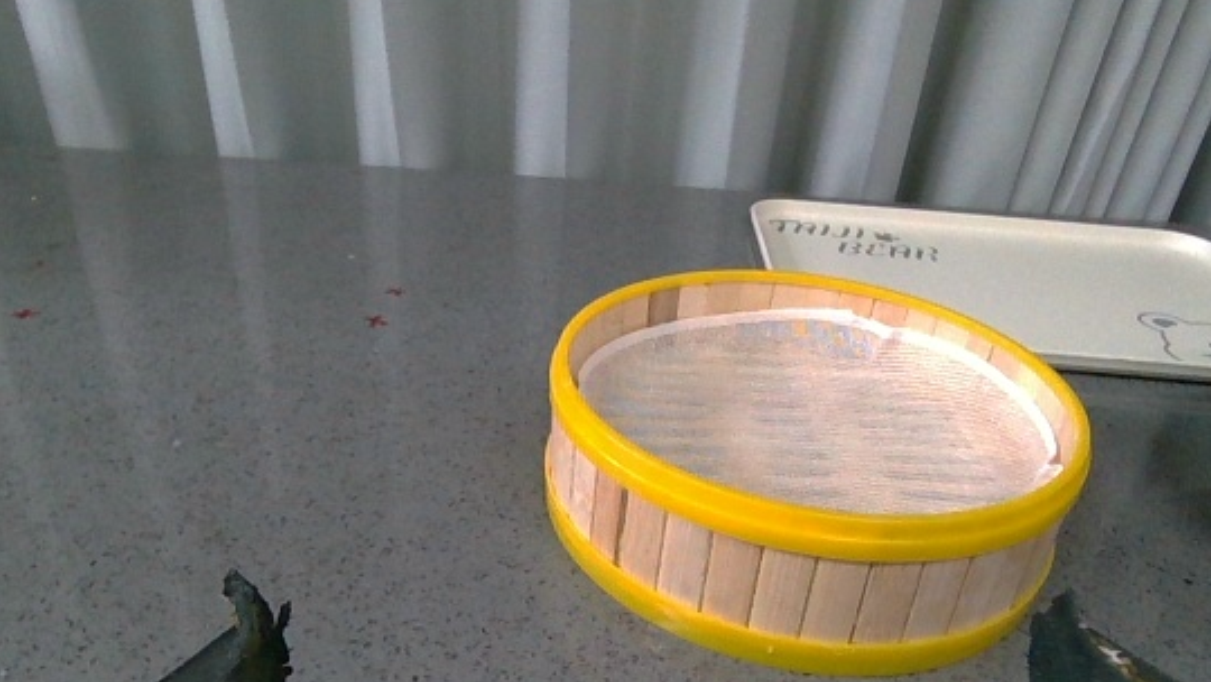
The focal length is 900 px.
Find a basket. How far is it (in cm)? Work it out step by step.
Location: (810, 586)
Edge pixels: (553, 416), (1056, 528)
Size in pixels = sqrt((1056 - 553)**2 + (528 - 416)**2) = 515 px
Real size ~ 18.3 cm
Distance = focal length * real size / size in pixels = 900 * 18.3 / 515 = 32.0 cm
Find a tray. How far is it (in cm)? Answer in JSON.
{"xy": [1135, 301], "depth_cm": 64.5}
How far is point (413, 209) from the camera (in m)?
0.73
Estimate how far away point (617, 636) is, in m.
0.33
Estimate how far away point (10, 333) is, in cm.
51.0
